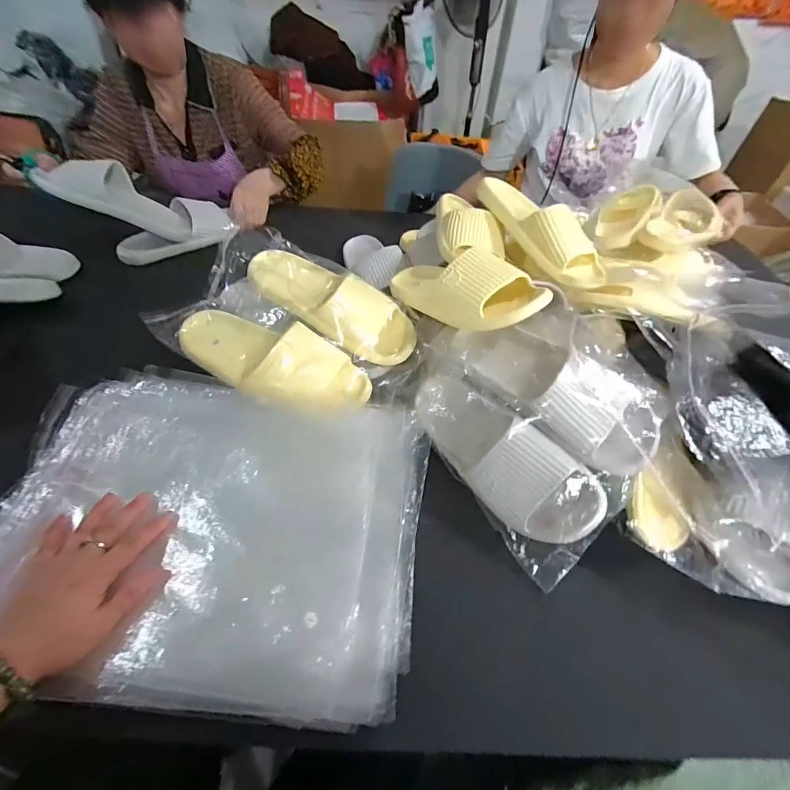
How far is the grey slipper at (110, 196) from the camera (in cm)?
75.4
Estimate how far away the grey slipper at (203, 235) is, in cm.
80.2
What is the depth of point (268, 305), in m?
0.497
